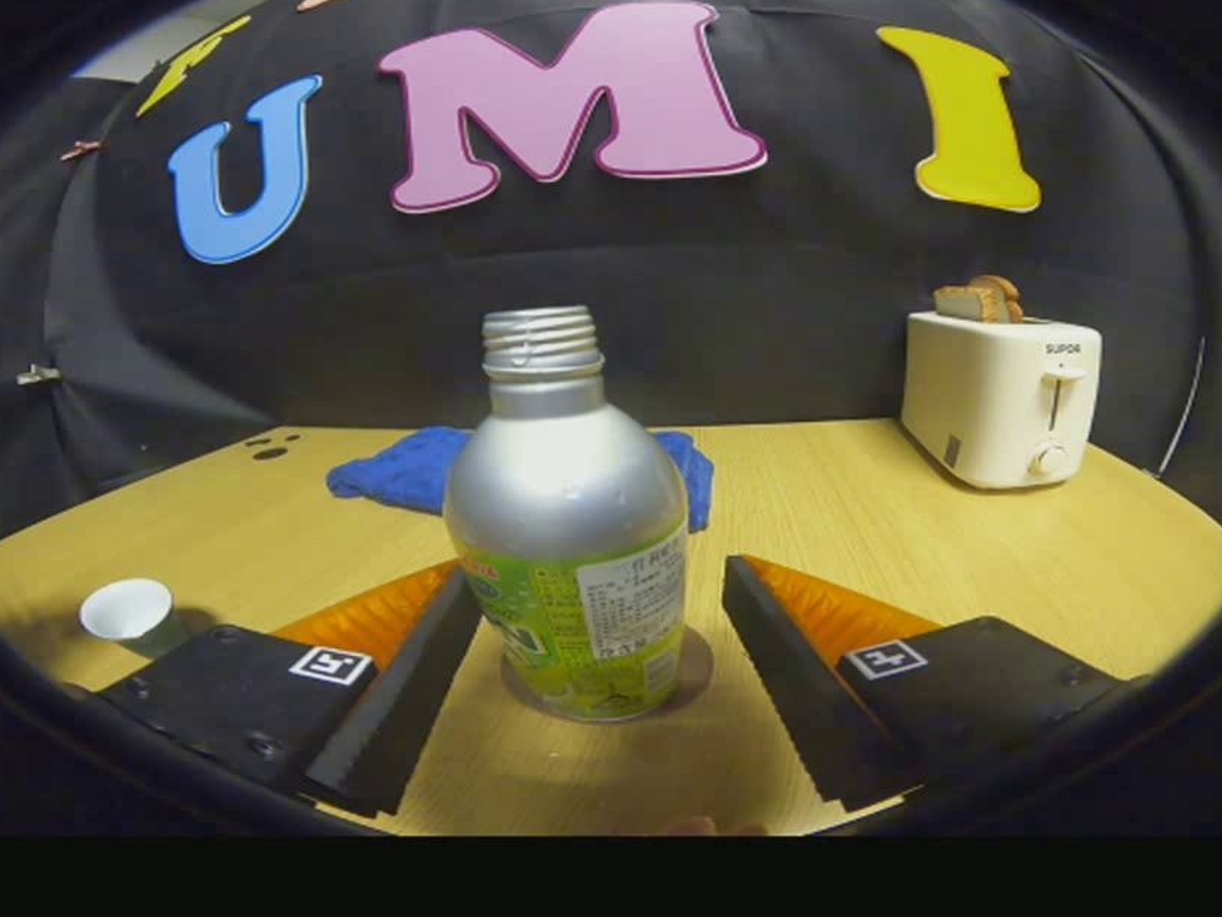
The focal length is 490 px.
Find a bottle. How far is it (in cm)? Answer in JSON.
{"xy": [567, 499], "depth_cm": 11.0}
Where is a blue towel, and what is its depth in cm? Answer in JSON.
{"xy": [395, 477], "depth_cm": 41.6}
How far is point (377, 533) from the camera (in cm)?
34.9
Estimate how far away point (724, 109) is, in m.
0.367
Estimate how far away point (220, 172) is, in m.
0.472
